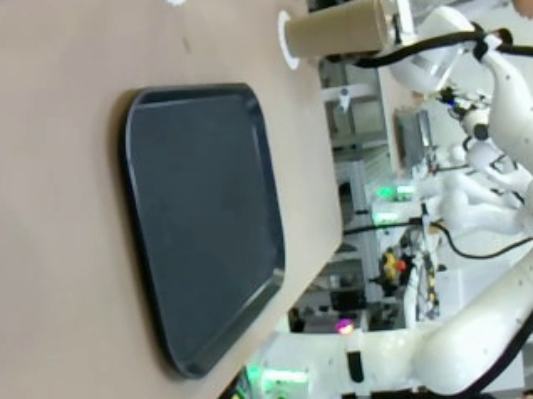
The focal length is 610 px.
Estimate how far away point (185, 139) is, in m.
0.59
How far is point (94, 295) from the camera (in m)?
0.43
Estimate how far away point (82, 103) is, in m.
0.44
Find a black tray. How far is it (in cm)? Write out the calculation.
Location: (201, 195)
Edges: (183, 88), (229, 347)
Size in the image = sqrt((229 - 183)^2 + (347 - 88)^2) = 263 px
Actual size: about 26.3 cm
Distance = focal length * actual size / size in the image = 610 * 26.3 / 263 = 61.0 cm
